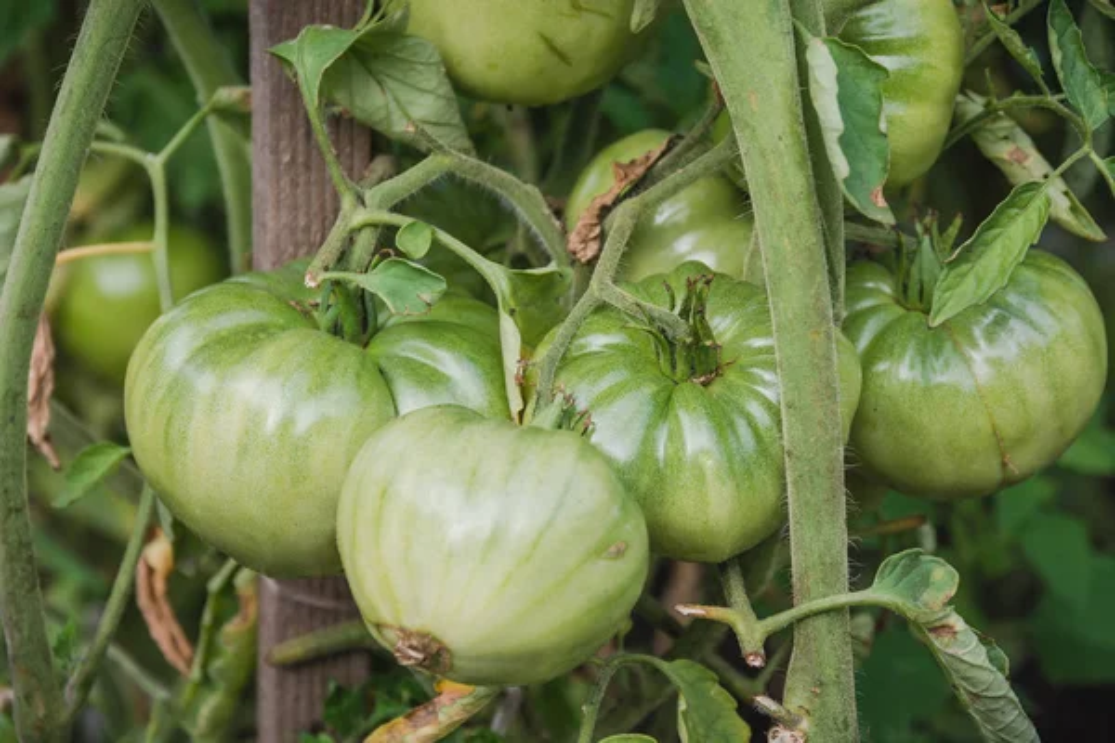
> Please determine how far apart the dried leaf at (160, 602) and the green leaf at (852, 121) are.
From the dried leaf at (160, 602) to the green leaf at (852, 121) it is 32.2 centimeters.
> Estimate the distance that separates the withered brown leaf at (604, 203) and the green tomato at (285, 407).
The real-world distance between the withered brown leaf at (604, 203) and the green tomato at (285, 407) is approximately 12.4 centimeters.
> Please estimate how far the tomato stem at (616, 253) lies from the thick green stem at (110, 612).
The Euclidean distance from the tomato stem at (616, 253) to the thick green stem at (110, 612) measures 22.9 centimeters.
